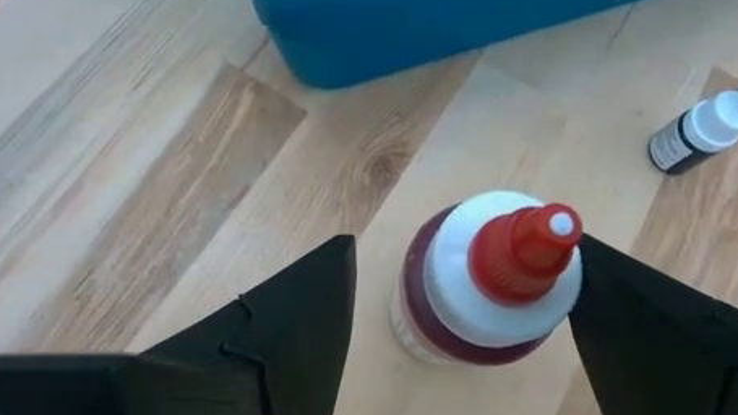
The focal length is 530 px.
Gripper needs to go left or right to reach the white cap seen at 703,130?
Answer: Right.
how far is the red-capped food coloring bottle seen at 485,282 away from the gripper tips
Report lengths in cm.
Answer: 1.6 cm.
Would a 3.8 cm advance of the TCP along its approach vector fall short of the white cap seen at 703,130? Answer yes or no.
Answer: Yes.
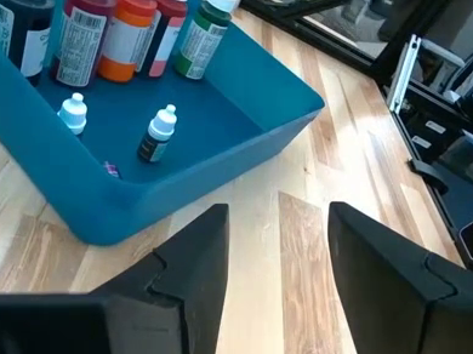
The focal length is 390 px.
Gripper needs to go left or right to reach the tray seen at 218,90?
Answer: Left.
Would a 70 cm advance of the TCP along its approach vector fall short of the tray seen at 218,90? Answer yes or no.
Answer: No.
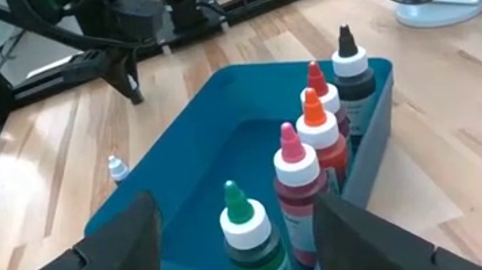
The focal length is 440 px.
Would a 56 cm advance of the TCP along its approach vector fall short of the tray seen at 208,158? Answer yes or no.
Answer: No.
